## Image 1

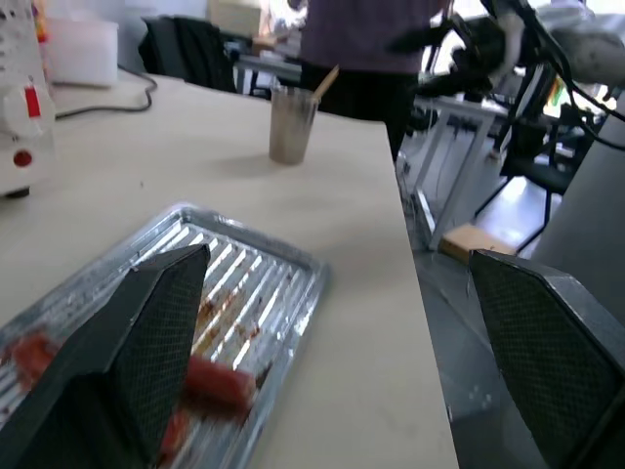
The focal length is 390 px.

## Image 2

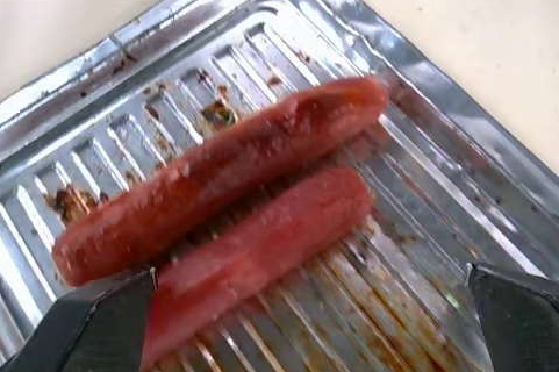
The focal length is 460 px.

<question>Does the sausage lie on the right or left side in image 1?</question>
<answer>left</answer>
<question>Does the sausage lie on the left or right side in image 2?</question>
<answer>left</answer>
